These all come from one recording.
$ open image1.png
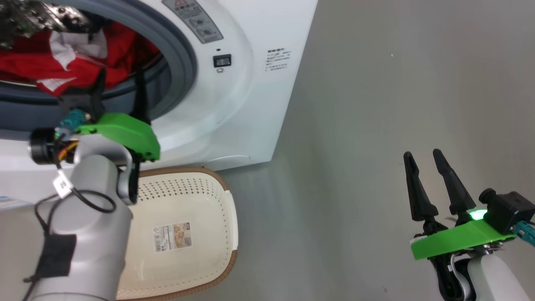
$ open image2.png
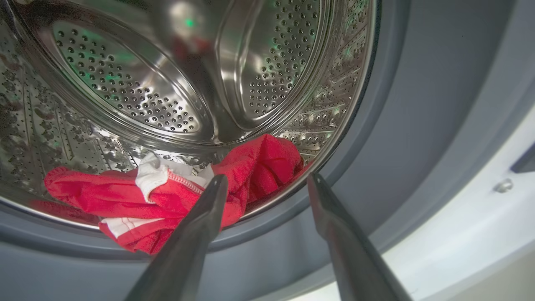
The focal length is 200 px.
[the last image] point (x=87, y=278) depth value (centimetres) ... 16
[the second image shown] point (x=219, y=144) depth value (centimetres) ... 46
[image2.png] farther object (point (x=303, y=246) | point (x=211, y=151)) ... point (x=211, y=151)
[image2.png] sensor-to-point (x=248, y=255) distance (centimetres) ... 18
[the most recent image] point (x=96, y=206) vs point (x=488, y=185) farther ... point (x=96, y=206)
